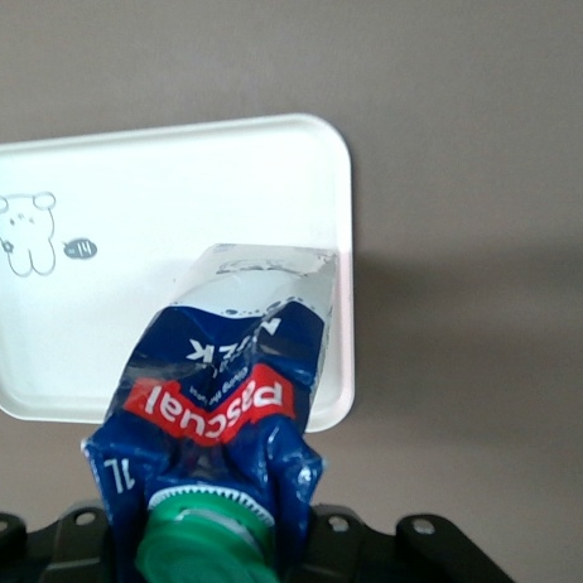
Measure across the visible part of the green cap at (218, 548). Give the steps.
Physical span ≈ 3.0 cm
Edge pixels: (138, 548), (273, 548)
Apparent span = 273 - 138 = 135 px
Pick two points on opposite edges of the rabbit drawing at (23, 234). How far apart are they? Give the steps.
Physical span ≈ 6.4 cm
Edge pixels: (20, 193), (26, 275)
Apparent span = √((26 - 20)² + (275 - 193)²) = 82 px
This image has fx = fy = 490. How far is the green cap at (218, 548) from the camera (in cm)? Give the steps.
Depth = focal length × physical span / apparent span = 490 × 3.0 / 135 = 10.9 cm
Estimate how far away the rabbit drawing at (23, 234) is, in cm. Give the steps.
Depth = focal length × physical span / apparent span = 490 × 6.4 / 82 = 38.2 cm
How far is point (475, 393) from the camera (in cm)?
33.8
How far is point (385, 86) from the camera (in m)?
0.30
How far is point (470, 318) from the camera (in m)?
0.33
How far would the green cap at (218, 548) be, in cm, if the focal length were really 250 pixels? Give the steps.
Depth = focal length × physical span / apparent span = 250 × 3.0 / 135 = 5.6 cm
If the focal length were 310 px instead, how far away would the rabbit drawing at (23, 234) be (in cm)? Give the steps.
Depth = focal length × physical span / apparent span = 310 × 6.4 / 82 = 24.2 cm
